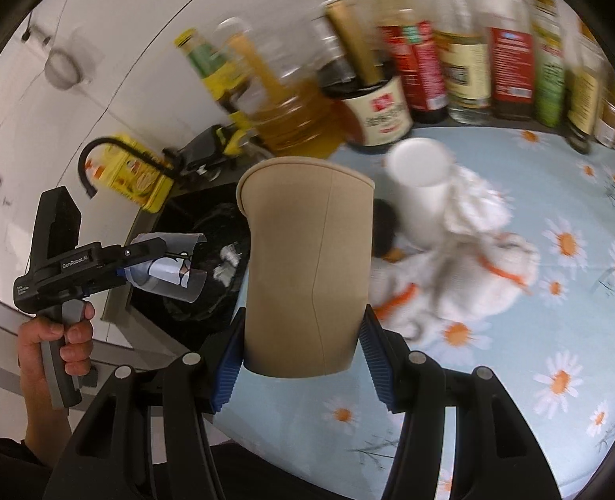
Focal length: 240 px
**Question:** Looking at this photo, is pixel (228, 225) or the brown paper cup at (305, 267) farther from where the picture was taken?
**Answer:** pixel (228, 225)

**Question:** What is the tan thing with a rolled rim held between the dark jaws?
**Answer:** A paper cup

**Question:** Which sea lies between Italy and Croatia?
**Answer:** The Adriatic Sea

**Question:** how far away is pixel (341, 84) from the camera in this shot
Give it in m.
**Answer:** approximately 0.216 m

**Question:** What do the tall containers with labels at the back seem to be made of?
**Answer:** Mostly glass

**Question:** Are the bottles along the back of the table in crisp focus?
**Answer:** No, they look rather soft and blurry.

